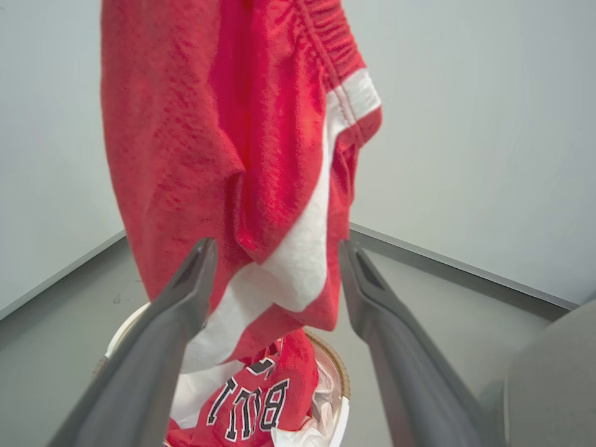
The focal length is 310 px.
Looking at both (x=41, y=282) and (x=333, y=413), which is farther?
(x=41, y=282)

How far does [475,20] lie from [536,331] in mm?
613

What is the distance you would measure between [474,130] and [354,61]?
51.5 centimetres

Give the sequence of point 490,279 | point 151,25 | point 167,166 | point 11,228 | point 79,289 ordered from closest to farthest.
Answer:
point 151,25 < point 167,166 < point 11,228 < point 79,289 < point 490,279

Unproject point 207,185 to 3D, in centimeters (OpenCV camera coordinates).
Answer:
(-4.4, -1.8, 14.4)

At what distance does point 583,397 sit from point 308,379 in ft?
0.919

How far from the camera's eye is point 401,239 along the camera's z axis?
2.415ft

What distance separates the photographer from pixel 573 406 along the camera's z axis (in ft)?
1.035

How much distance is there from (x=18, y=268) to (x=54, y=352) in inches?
6.67

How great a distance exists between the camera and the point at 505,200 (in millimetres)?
597

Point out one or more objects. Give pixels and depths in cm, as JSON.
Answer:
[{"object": "jersey", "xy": [257, 398], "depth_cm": 36.8}, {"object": "basket", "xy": [339, 378], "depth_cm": 39.5}, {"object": "white liner", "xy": [323, 406], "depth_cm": 38.1}]

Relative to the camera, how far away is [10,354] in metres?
0.492

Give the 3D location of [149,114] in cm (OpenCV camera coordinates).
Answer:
(-6.5, -4.8, 12.8)

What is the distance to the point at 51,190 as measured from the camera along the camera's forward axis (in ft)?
1.573

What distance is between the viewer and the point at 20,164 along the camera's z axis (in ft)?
1.384

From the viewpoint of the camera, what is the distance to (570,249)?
0.594 m

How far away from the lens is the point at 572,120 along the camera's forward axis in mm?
494

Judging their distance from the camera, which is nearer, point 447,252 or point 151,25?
point 151,25
